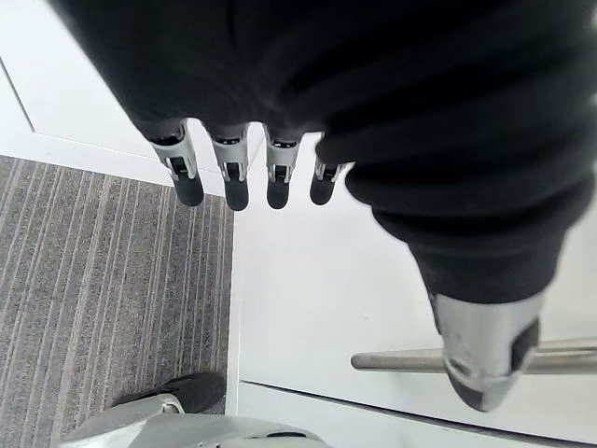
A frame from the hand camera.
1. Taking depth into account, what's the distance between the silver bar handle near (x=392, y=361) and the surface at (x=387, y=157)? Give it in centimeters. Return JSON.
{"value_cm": 12.7}
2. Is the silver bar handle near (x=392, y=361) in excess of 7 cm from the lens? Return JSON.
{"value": true}
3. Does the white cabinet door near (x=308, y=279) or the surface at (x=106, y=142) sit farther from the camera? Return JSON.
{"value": "surface at (x=106, y=142)"}
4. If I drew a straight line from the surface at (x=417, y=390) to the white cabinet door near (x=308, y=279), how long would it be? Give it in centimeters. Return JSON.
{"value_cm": 18.6}
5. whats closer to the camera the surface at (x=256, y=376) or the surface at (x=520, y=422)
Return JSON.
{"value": "surface at (x=520, y=422)"}
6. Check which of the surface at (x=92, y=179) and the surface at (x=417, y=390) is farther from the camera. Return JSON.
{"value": "surface at (x=92, y=179)"}
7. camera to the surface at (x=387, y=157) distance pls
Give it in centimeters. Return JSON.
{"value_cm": 5.6}
